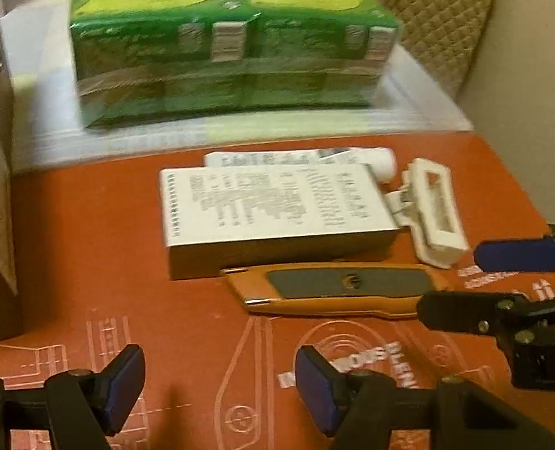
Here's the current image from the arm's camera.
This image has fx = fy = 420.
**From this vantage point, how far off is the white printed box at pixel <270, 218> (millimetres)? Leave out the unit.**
241

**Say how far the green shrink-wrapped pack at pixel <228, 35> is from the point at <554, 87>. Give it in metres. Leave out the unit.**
0.780

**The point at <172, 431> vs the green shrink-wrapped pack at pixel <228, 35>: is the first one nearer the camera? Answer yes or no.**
yes

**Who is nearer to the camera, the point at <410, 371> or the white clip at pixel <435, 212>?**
point at <410, 371>

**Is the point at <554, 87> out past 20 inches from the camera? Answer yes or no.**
yes

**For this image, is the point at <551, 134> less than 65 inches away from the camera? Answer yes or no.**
yes

